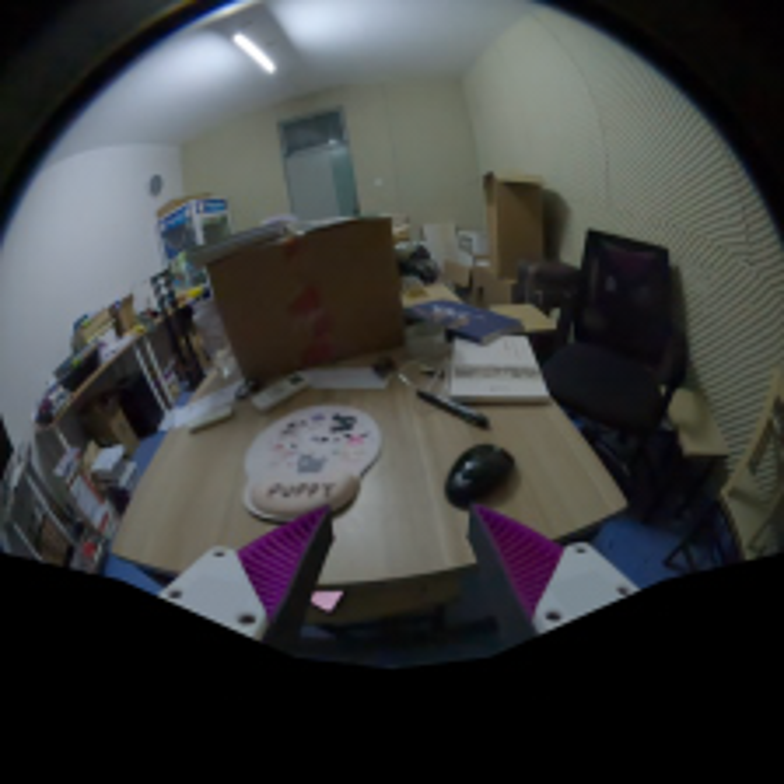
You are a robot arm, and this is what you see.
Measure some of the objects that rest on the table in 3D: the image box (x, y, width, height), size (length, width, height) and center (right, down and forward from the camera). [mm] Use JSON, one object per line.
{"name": "black computer mouse", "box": [444, 444, 70, 64], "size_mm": [88, 50, 39], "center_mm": [104, 104, 356]}

